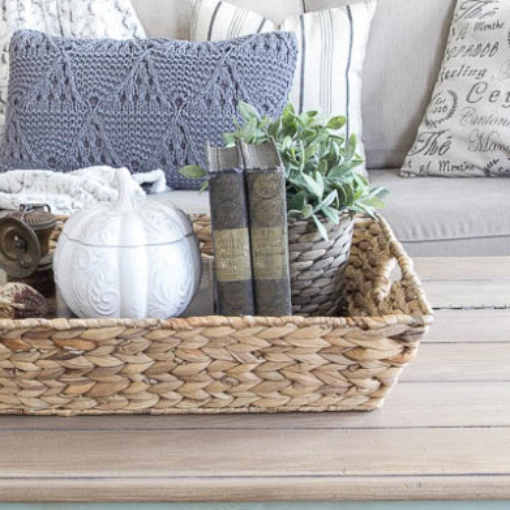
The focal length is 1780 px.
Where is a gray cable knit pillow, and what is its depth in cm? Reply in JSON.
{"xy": [135, 98], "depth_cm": 282.4}
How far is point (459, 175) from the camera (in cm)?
288.5
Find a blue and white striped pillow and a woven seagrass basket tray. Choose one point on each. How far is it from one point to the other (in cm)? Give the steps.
Blue and white striped pillow: at (315, 50), depth ~ 293.2 cm
Woven seagrass basket tray: at (146, 346), depth ~ 190.6 cm
Gap in the image plane ~ 51.3 cm
Depth gap = 293.2 - 190.6 = 102.6 cm
Total distance = sqrt(gap in the image plane**2 + depth gap**2) = sqrt(51.3**2 + 102.6**2) = 114.7 cm
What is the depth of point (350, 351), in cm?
190.7
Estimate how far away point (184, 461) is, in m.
1.85
